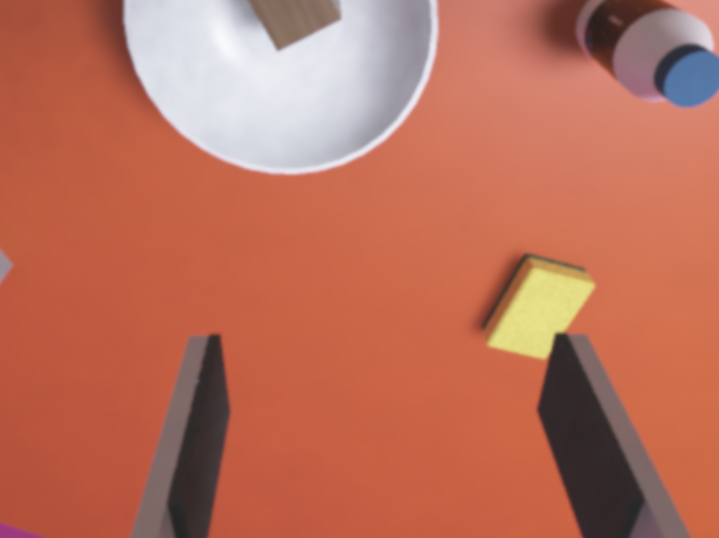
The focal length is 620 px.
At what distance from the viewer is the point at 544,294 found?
50.3 centimetres

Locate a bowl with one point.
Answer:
(225, 45)

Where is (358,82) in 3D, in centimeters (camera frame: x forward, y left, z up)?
(39.6, 0.1, 12.3)

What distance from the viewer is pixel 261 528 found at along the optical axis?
735mm

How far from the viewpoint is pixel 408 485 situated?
69.3cm

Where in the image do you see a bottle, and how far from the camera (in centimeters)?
(650, 46), 32.2 centimeters

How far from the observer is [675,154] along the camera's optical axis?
1.500ft

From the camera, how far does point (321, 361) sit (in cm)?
57.6

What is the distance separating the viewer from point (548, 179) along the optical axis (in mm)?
466

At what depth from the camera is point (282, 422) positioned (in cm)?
62.5

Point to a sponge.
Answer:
(535,305)

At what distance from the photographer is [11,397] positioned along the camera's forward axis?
0.592m
